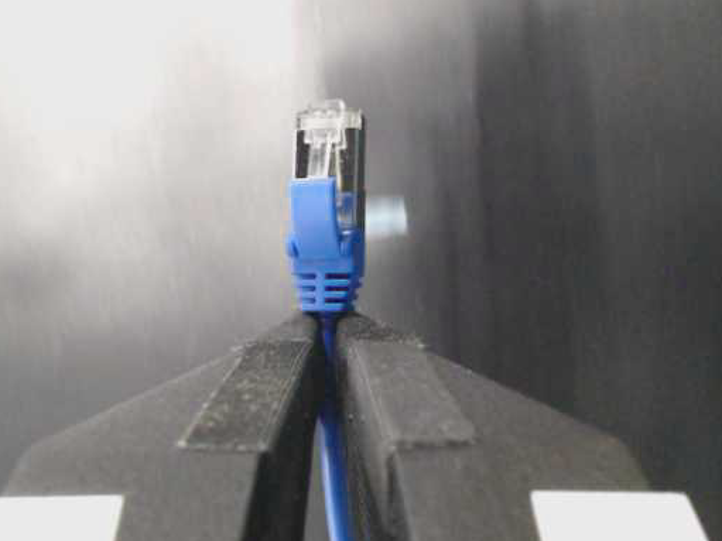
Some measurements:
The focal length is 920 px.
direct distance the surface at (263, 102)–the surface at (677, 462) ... 127 millimetres
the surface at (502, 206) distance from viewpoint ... 213 millimetres
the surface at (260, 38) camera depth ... 233 millimetres
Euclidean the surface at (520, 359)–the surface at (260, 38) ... 103 millimetres
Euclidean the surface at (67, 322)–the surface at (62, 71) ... 67 millimetres
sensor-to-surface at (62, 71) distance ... 238 millimetres
